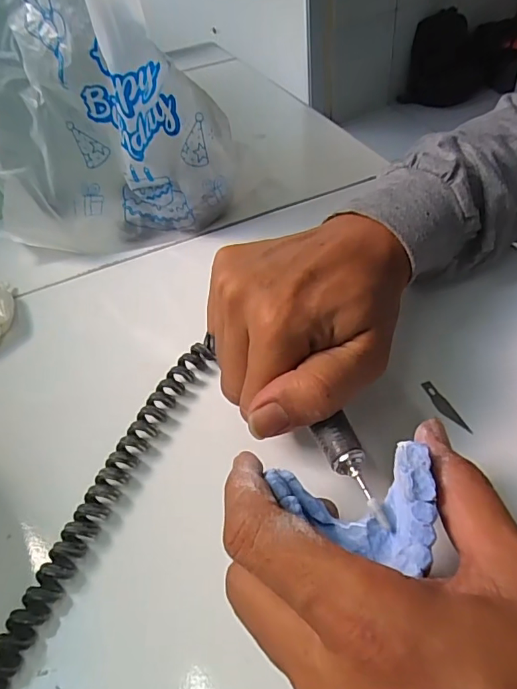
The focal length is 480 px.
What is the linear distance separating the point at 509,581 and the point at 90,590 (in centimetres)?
17.3

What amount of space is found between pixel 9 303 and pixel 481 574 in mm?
318

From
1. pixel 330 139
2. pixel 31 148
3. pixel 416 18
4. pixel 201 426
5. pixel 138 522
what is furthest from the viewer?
pixel 416 18

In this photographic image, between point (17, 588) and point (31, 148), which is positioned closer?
point (17, 588)

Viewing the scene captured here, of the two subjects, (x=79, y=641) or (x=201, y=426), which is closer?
(x=79, y=641)

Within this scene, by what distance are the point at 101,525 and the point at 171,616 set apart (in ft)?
0.174

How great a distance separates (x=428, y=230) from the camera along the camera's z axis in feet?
0.872

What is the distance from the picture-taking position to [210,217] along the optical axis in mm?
393

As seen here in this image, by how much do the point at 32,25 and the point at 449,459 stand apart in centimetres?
35.9

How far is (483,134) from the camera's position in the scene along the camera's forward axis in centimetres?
32.3

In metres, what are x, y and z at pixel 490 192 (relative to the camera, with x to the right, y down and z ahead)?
(0.140, -0.093, 0.288)

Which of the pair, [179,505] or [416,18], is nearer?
[179,505]

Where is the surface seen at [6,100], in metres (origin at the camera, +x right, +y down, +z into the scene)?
(-0.179, -0.174, 0.328)

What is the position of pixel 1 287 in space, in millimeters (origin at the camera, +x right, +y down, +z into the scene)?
(-186, -42, 344)

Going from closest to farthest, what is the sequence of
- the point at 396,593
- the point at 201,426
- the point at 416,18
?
the point at 396,593
the point at 201,426
the point at 416,18

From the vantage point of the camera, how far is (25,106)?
33.3cm

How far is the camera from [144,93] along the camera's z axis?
29.9 centimetres

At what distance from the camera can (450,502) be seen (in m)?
0.189

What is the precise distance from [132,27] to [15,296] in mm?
210

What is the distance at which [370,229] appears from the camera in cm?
26.0

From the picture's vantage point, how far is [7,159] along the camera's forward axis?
33.9cm

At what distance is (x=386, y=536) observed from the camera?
196 millimetres

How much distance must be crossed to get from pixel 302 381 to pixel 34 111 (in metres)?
0.284
